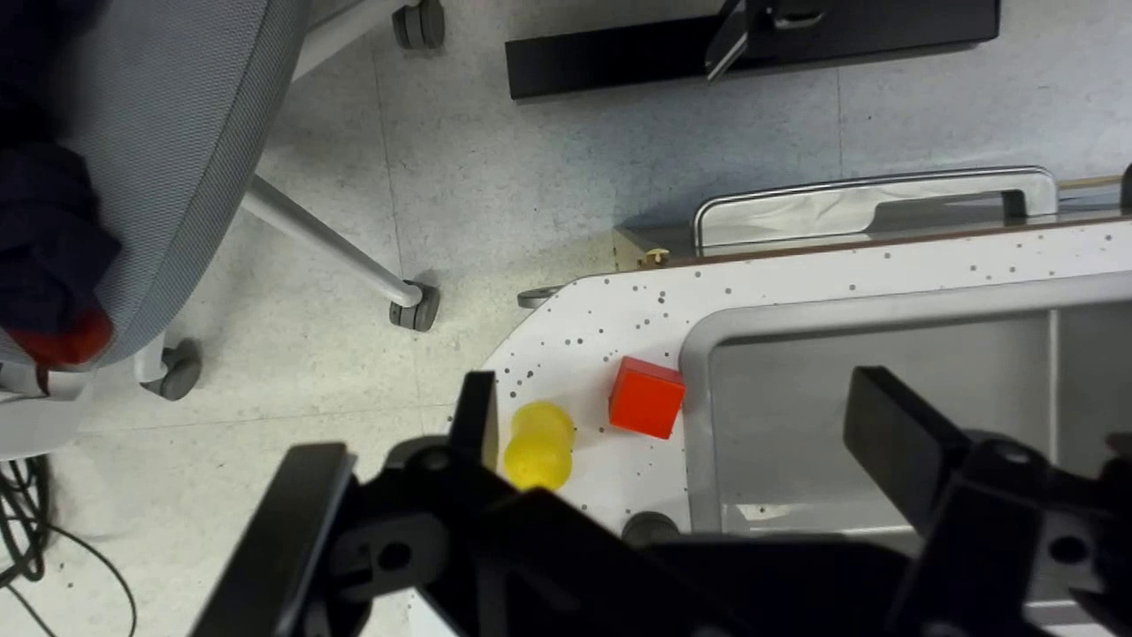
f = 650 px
### Does a 0.07 m opening suffice to grasp the small orange block across its width?
Yep

### Depth of the small orange block from the viewer?
Approx. 0.308 m

